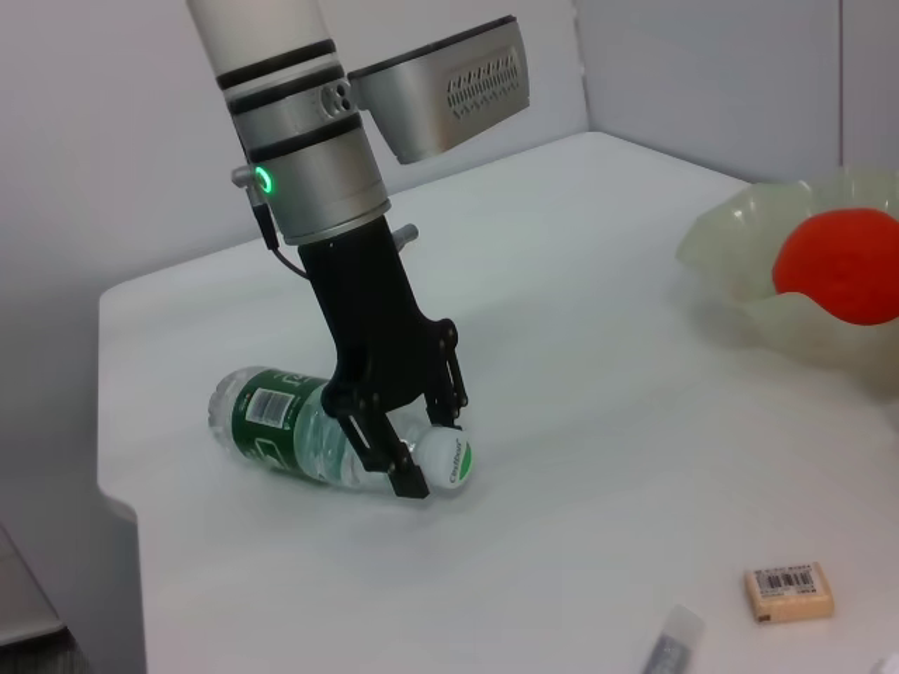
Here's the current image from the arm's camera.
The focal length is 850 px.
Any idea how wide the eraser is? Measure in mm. 23 millimetres
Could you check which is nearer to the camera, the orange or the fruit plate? The orange
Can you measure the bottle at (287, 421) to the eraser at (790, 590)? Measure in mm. 280 millimetres
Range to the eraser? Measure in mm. 364 millimetres
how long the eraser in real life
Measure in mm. 34 millimetres
